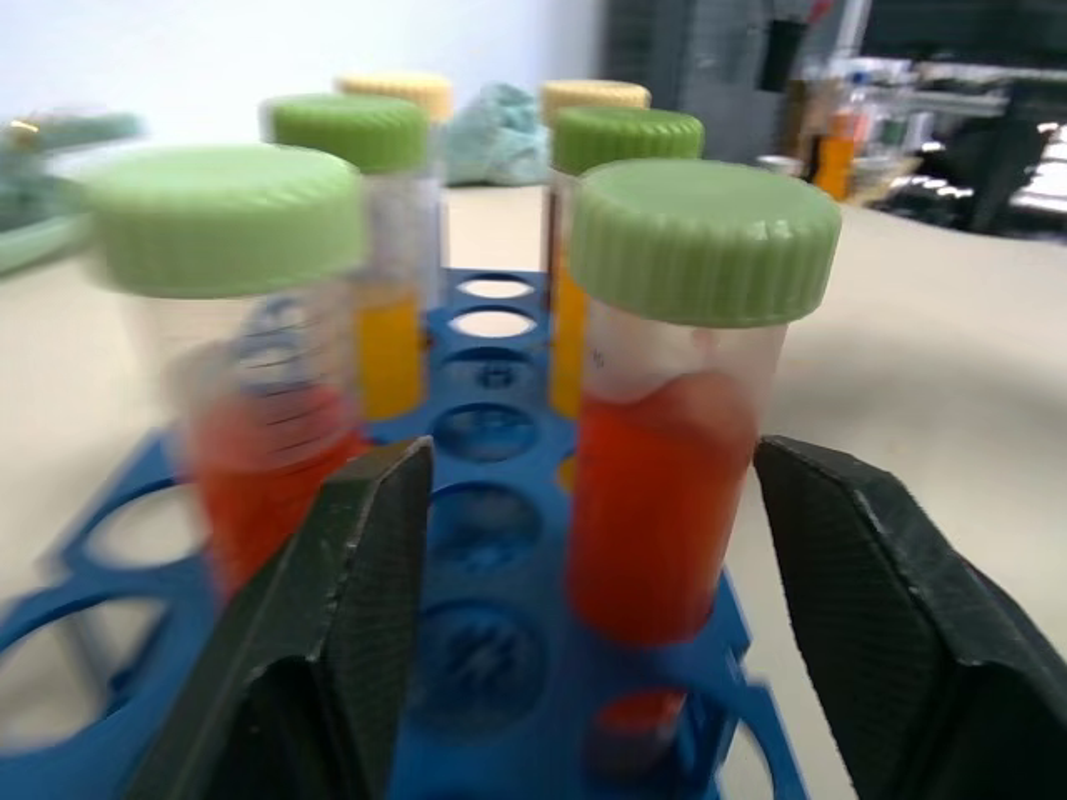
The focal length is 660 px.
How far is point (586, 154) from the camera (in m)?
0.15
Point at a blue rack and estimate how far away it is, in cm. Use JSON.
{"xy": [536, 709], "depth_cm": 10.2}
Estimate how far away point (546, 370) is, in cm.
20.3
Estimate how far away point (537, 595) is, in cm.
12.1
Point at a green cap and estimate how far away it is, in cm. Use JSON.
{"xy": [684, 242], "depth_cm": 7.3}
